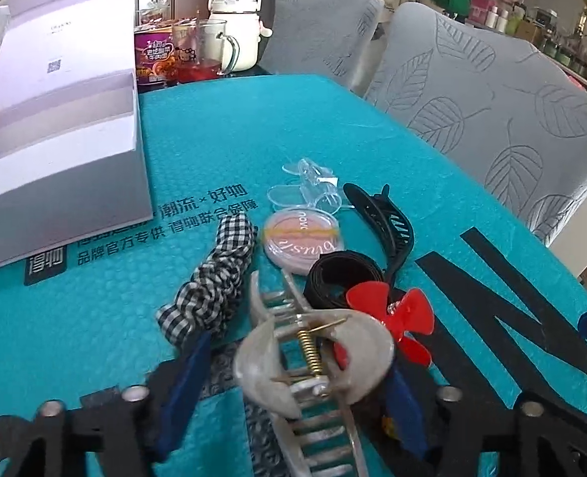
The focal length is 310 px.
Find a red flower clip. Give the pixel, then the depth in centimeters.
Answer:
(395, 314), 13.6 centimeters

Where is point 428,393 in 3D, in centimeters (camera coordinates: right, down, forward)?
(3.9, 4.4, 7.4)

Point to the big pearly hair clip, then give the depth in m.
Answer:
(316, 379), 0.092 m

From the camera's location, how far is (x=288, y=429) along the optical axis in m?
0.104

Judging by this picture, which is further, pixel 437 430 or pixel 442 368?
pixel 442 368

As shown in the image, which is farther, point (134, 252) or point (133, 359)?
point (134, 252)

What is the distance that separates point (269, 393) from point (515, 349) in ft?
0.574

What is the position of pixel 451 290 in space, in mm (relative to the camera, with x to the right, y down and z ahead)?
(109, 35, 188)

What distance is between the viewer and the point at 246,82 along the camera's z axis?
1.317 feet

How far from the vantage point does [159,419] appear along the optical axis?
0.208 feet

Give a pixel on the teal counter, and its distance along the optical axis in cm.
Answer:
(42,329), 13.0 cm

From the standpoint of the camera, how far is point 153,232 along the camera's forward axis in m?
0.195

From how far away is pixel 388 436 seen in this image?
0.389 feet

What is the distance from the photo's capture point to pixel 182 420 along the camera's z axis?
0.074 metres

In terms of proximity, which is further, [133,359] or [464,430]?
[133,359]

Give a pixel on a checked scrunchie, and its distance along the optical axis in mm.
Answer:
(216, 274), 141 mm

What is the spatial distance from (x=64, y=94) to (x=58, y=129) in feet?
0.151

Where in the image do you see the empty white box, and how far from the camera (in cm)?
[42, 165], 23.6 cm

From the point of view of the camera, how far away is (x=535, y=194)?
0.319 metres

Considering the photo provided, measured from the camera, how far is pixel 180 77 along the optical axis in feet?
1.344

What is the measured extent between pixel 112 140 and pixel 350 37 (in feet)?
1.895

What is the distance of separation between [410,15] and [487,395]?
0.560 meters
